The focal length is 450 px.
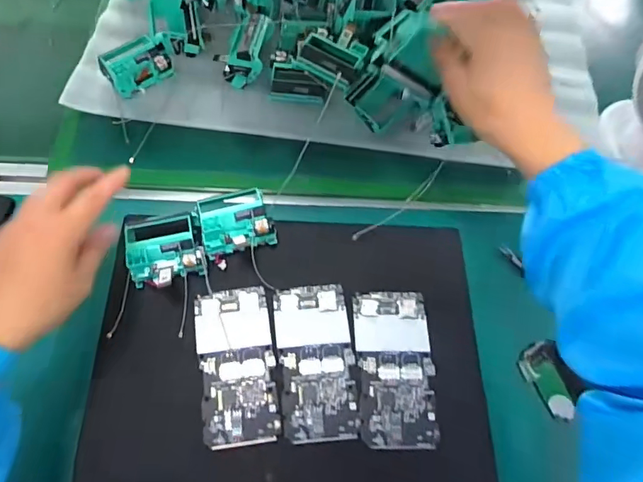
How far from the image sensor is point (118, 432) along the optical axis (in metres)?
0.371

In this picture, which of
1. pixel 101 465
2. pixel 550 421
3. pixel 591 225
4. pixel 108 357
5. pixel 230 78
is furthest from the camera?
pixel 230 78

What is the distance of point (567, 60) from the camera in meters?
0.585

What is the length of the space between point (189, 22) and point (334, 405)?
458 mm

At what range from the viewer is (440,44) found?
0.369 metres

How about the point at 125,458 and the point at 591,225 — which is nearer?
the point at 591,225

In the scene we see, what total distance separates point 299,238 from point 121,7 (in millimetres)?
390

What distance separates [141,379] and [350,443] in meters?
0.187

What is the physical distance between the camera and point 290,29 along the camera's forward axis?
19.97 inches

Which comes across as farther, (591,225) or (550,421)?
(550,421)

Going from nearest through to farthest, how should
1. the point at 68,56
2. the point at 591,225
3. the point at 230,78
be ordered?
the point at 591,225, the point at 230,78, the point at 68,56

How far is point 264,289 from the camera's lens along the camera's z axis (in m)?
0.429

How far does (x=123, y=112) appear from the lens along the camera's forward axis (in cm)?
49.5

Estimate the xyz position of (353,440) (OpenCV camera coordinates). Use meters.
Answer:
(0.024, 0.164, 0.395)

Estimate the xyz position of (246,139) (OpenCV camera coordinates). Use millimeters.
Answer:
(-91, -122, 522)

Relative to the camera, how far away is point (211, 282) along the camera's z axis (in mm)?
426

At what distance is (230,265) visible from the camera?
43.3 cm

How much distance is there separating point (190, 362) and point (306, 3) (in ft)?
1.427

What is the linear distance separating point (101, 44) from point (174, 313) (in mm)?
360

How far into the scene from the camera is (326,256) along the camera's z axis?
509mm

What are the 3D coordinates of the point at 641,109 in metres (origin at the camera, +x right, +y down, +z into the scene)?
(0.308, -0.131, 0.464)

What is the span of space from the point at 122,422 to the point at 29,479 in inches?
3.64
